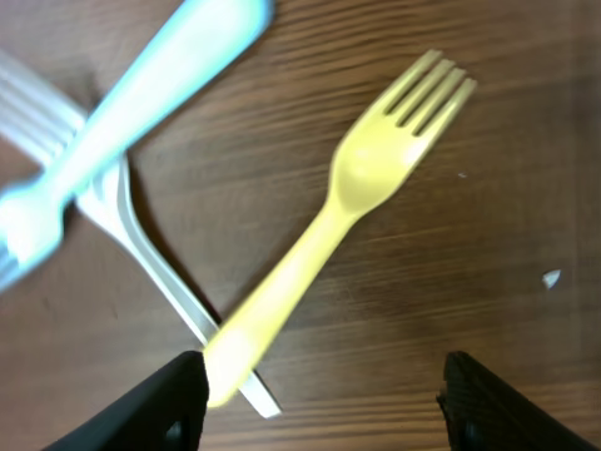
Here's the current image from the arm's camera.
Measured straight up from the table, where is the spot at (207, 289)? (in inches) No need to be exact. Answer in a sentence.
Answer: Its height is 0 inches.
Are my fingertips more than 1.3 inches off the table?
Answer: Yes.
